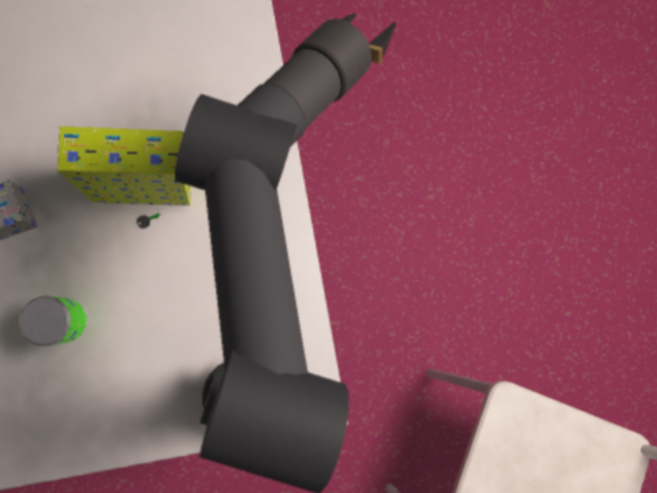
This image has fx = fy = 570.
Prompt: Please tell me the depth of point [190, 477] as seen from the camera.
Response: around 1693 mm

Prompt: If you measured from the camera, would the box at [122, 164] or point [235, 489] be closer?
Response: the box at [122, 164]

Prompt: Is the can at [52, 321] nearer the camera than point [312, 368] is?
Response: yes

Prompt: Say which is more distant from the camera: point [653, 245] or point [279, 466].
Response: point [653, 245]

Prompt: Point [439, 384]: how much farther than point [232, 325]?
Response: around 1412 mm

